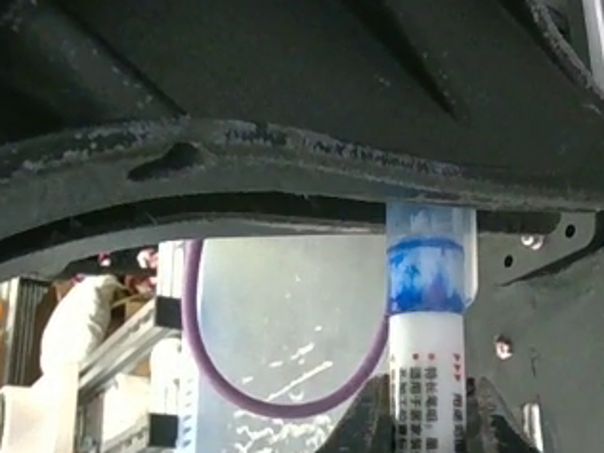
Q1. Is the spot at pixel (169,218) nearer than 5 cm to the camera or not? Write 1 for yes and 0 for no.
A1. 0

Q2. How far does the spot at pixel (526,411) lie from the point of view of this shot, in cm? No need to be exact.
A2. About 35 cm

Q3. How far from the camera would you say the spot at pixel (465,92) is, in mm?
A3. About 119 mm

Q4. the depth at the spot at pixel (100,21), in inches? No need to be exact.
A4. About 4 in

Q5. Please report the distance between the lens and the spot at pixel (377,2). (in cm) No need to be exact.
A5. About 11 cm

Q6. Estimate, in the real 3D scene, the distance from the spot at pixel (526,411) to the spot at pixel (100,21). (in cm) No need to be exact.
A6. About 30 cm

